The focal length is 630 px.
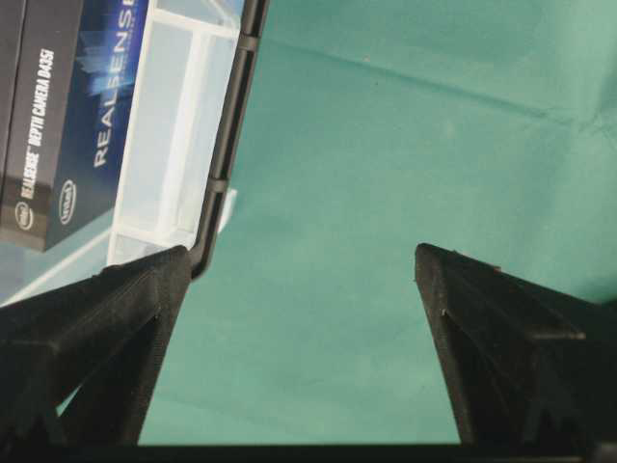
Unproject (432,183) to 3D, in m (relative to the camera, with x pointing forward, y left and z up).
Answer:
(0.359, -0.073, 0.032)

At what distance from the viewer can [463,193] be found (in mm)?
358

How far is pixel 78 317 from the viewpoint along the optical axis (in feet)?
0.333

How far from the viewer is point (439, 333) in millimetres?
140

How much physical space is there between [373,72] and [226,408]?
0.238 meters

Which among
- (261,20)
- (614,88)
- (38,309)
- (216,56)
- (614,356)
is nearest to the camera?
(614,356)

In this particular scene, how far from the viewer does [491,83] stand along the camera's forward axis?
1.108ft

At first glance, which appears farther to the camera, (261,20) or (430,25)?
(430,25)

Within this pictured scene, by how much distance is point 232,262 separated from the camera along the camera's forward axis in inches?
15.33

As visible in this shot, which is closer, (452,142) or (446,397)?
(452,142)

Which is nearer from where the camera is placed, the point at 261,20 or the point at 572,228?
the point at 261,20

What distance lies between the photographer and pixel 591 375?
3.18 inches

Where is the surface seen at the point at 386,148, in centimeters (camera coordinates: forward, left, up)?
(35.6, -4.6, 5.2)

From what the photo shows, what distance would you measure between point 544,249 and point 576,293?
34mm

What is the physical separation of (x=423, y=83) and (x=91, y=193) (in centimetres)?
18.3

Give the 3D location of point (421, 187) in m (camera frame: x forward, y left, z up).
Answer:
(0.360, -0.067, 0.030)

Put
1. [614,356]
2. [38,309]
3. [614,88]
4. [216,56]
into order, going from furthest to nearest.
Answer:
[614,88] > [216,56] > [38,309] > [614,356]

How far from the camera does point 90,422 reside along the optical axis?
4.66 inches

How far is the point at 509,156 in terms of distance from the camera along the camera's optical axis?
13.72 inches

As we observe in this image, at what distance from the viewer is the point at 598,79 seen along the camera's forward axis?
0.330m

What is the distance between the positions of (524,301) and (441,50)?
25.7 cm

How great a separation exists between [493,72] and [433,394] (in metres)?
0.199

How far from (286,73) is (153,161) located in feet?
0.553
